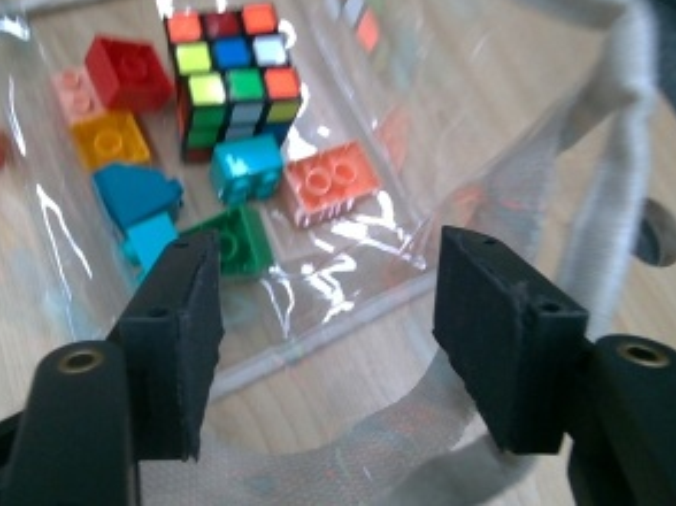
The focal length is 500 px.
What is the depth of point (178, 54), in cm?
23.2
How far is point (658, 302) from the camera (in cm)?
30.7
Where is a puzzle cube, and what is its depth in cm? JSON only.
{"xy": [228, 63], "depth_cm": 23.5}
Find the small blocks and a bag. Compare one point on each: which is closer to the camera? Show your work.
Small blocks: pixel (332, 189), depth ~ 26.6 cm
Bag: pixel (444, 127), depth ~ 32.0 cm
Depths: 26.6 < 32.0
Closer to the camera: small blocks
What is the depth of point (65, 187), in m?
0.258
